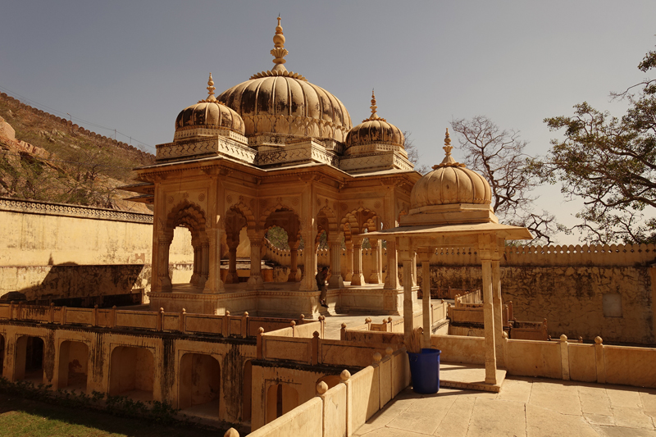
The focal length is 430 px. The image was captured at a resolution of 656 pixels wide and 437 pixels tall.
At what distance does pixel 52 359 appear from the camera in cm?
1395

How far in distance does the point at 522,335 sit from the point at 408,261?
662 centimetres

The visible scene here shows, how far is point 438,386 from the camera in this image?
6789 mm

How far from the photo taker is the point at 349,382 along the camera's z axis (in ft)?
17.3

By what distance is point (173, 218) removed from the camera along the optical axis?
1473 centimetres

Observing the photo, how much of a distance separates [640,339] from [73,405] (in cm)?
2062

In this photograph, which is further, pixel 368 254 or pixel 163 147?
pixel 368 254

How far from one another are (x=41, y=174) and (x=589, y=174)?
3197cm

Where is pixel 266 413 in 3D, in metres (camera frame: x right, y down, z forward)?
(-1.34, 4.21, 9.32)

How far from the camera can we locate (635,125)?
18.3 metres

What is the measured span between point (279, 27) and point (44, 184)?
18982 millimetres

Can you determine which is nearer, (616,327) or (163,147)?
(163,147)

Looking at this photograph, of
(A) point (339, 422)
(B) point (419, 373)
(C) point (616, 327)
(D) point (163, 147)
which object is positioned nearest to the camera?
(A) point (339, 422)

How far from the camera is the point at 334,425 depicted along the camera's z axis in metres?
4.95

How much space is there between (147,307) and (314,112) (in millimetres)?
10115

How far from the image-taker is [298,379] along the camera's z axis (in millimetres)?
8766

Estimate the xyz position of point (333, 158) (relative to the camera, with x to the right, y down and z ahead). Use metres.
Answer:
(0.21, -2.31, 16.64)

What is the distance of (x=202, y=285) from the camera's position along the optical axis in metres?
17.8

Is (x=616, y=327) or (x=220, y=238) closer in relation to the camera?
(x=220, y=238)

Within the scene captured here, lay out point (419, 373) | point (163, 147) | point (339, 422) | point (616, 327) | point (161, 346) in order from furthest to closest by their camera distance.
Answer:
point (616, 327), point (163, 147), point (161, 346), point (419, 373), point (339, 422)

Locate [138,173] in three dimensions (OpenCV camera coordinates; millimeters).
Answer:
(-6438, -1530, 14656)

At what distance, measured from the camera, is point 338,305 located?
15.8 metres

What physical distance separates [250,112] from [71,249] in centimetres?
1065
